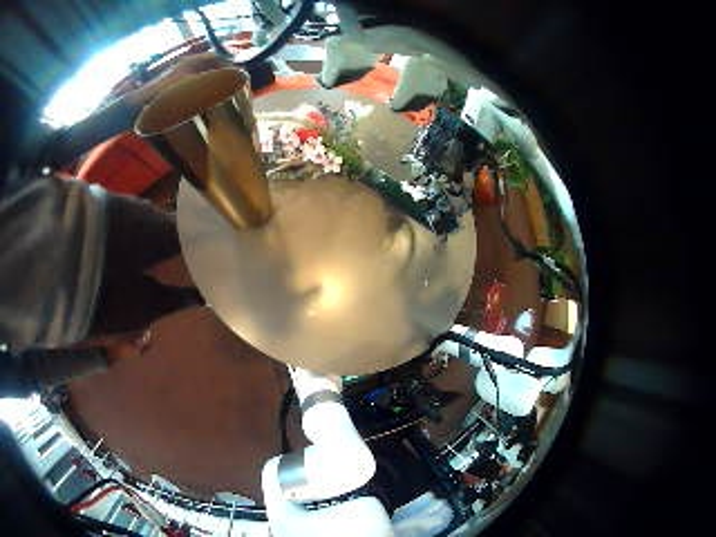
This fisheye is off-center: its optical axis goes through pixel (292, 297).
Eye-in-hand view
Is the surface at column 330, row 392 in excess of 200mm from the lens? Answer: yes
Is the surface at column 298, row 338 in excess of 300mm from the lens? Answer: yes
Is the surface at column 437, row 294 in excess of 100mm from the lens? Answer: yes
